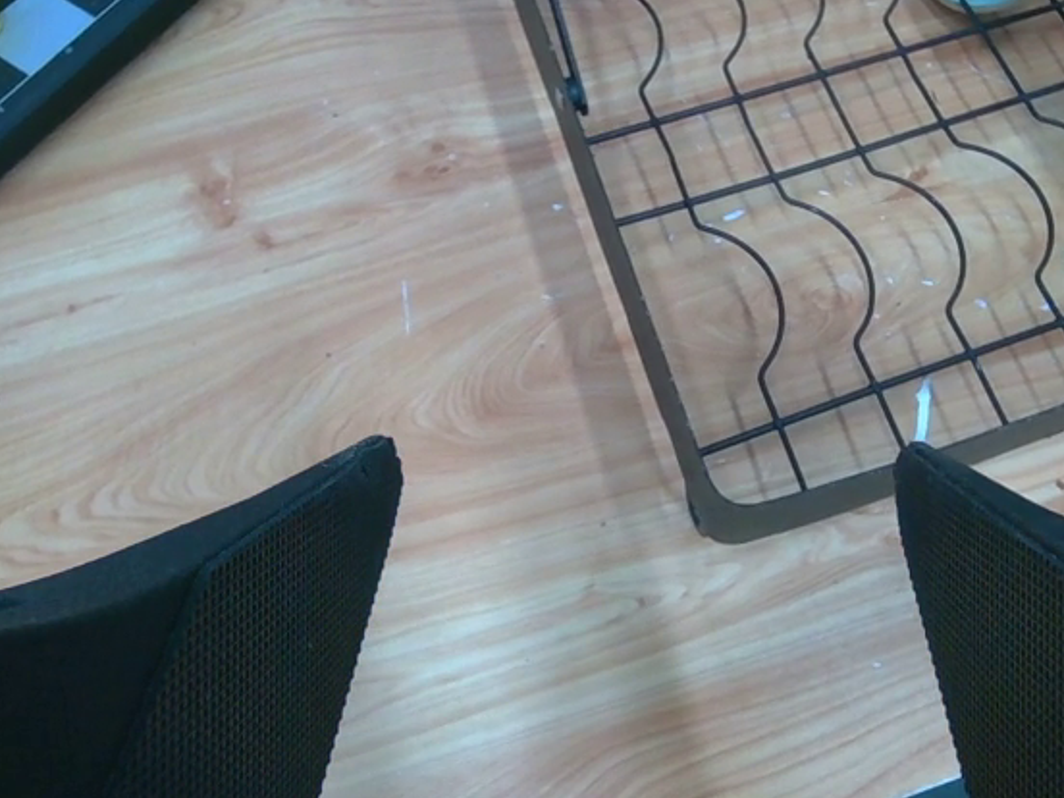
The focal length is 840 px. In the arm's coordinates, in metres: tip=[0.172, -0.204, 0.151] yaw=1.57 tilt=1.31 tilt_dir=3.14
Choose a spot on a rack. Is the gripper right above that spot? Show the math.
Rack: at (901, 268)
Going straight down, the gripper lands at: (642, 590)
Error right in the picture ~ 0.098 m
Error up in the picture ~ 0.122 m
Picture right, in the arm's axes = (cos(yaw), sin(yaw)) = (cos(1.57), sin(1.57)) = (0.001, 1.000)
Picture up, in the arm's axes = (-sin(yaw), cos(yaw)) = (-1.000, 0.001)
Move = error right * picture right + error up * picture up = 0.098 * (0.001, 1.000) + 0.122 * (-1.000, 0.001) = (-0.122, 0.098) m
Target = tip + move = (0.172, -0.204) + (-0.122, 0.098) = (0.050, -0.106) m
Distance to move = sqrt((-0.122)**2 + 0.098**2) = 0.156 m
Lined up (within 0.02 m)? 0.156 >= 0.02, so no
